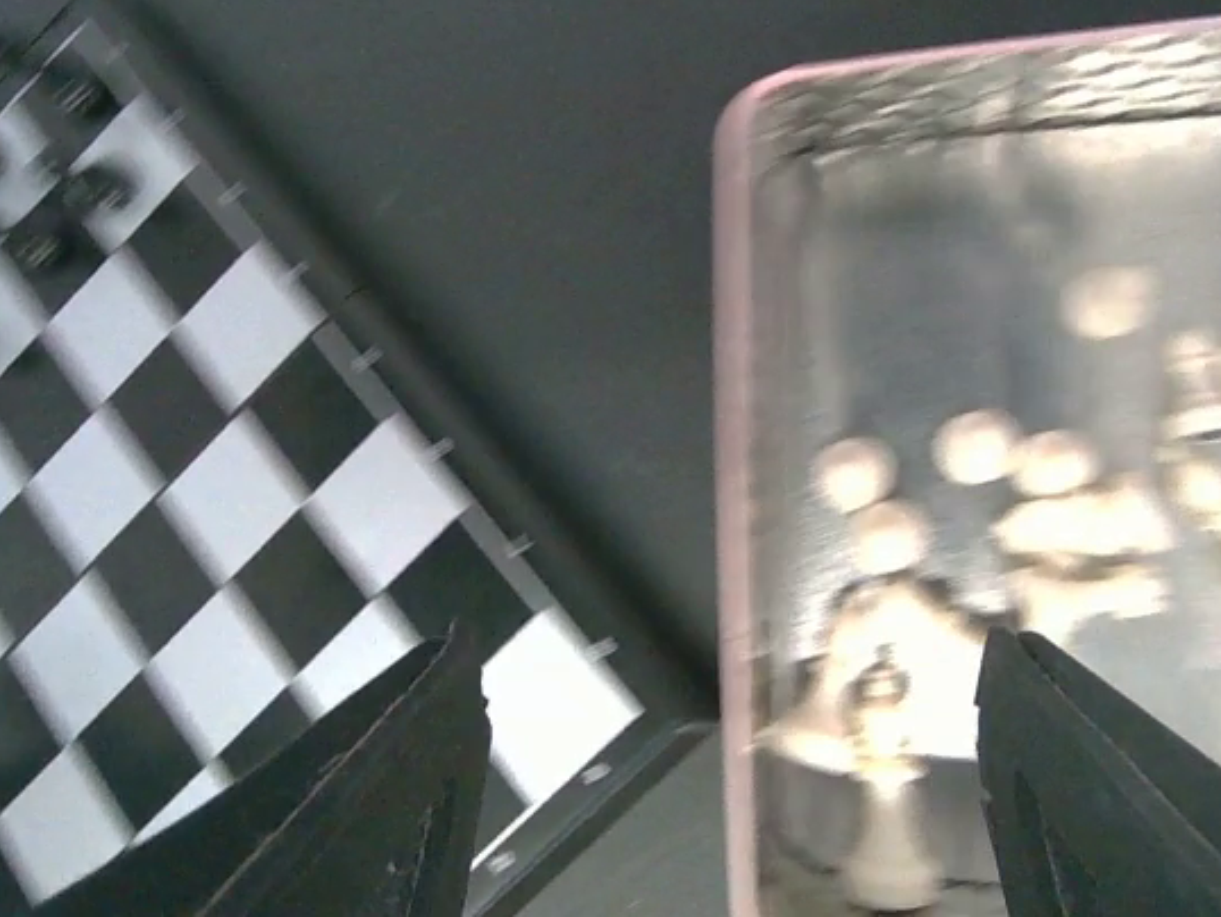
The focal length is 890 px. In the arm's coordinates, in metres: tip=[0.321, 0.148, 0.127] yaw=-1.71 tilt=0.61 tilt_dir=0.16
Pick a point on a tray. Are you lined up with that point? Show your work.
Tray: pixel (913, 203)
Going straight down, the gripper lands at: (828, 580)
Gap right in the picture ≈ 0.023 m
Gap up in the picture ≈ 0.089 m
Picture right, in the arm's axes = (cos(yaw), sin(yaw)) = (cos(-1.71), sin(-1.71)) = (-0.139, -0.990)
Picture up, in the arm's axes = (-sin(yaw), cos(yaw)) = (0.990, -0.139)
Move = gap right · picture right + gap up · picture up = 0.023 · (-0.139, -0.990) + 0.089 · (0.990, -0.139) = (0.085, -0.035) m
New position = tip + move = (0.321, 0.148) + (0.085, -0.035) = (0.406, 0.113) m
Length of the move = √(0.085² + (-0.035)²) = 0.092 m
Lined up (within 0.02 m)? 0.092 ≥ 0.02, so no
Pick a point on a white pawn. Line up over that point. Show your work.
White pawn: pixel (888, 872)
Going straight down, the gripper lands at: (828, 580)
Gap right in the picture ≈ 0.013 m
Gap up in the picture ≈ -0.062 m
Picture right, in the arm's axes = (cos(yaw), sin(yaw)) = (cos(-1.71), sin(-1.71)) = (-0.139, -0.990)
Picture up, in the arm's axes = (-sin(yaw), cos(yaw)) = (0.990, -0.139)
Move = gap right · picture right + gap up · picture up = 0.013 · (-0.139, -0.990) + (-0.062) · (0.990, -0.139) = (-0.063, -0.004) m
New position = tip + move = (0.321, 0.148) + (-0.063, -0.004) = (0.258, 0.144) m
Length of the move = √((-0.063)² + (-0.004)²) = 0.063 m
Lined up to begin with (within 0.02 m)? 0.063 ≥ 0.02, so no
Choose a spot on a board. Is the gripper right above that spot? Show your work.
Board: pixel (243, 498)
Going straight down, the gripper lands at: (828, 580)
Gap right in the picture ≈ -0.150 m
Gap up in the picture ≈ 0.018 m
Picture right, in the arm's axes = (cos(yaw), sin(yaw)) = (cos(-1.71), sin(-1.71)) = (-0.139, -0.990)
Picture up, in the arm's axes = (-sin(yaw), cos(yaw)) = (0.990, -0.139)
Move = gap right · picture right + gap up · picture up = -0.150 · (-0.139, -0.990) + 0.018 · (0.990, -0.139) = (0.039, 0.146) m
New position = tip + move = (0.321, 0.148) + (0.039, 0.146) = (0.360, 0.294) m
Length of the move = √(0.039² + 0.146²) = 0.151 m
Lined up (within 0.02 m)? 0.151 ≥ 0.02, so no
